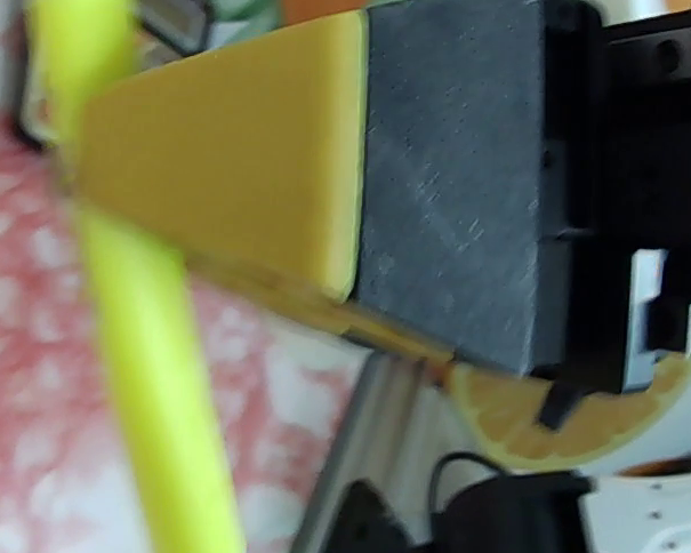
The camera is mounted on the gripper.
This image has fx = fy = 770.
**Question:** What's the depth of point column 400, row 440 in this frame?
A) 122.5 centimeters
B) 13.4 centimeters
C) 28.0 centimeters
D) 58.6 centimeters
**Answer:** D) 58.6 centimeters

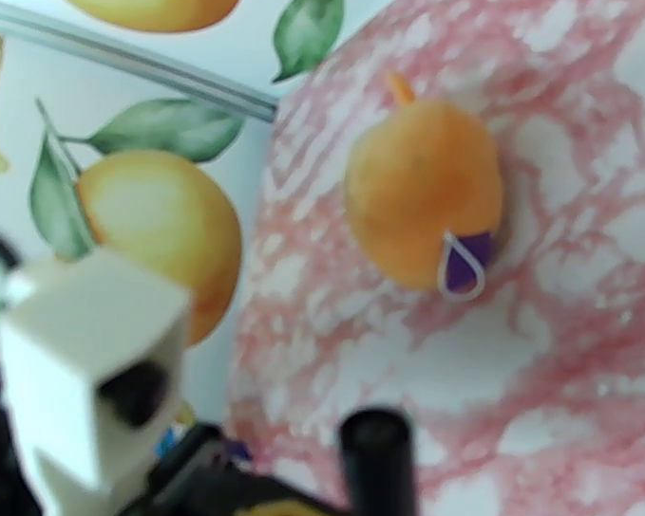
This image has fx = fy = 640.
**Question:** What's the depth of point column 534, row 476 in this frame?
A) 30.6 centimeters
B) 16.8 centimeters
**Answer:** A) 30.6 centimeters

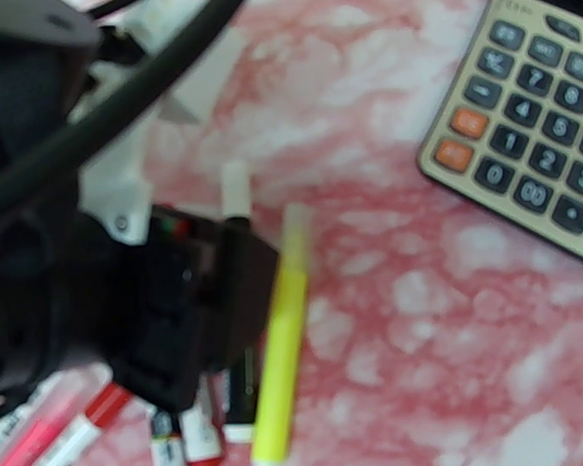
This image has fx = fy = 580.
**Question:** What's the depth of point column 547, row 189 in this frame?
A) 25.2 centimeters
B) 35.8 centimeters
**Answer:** A) 25.2 centimeters

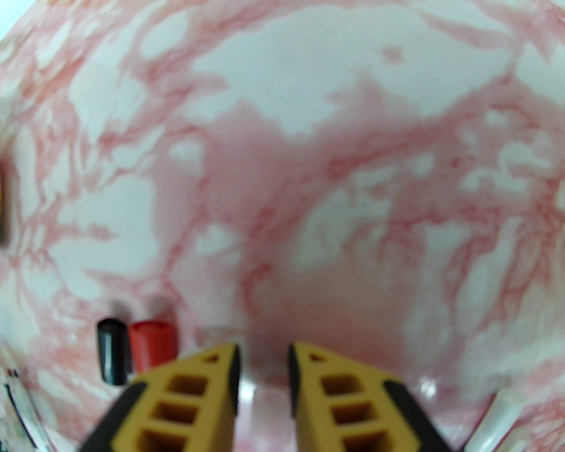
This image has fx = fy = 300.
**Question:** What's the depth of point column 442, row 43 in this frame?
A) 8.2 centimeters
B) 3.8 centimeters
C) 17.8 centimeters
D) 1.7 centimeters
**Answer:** A) 8.2 centimeters

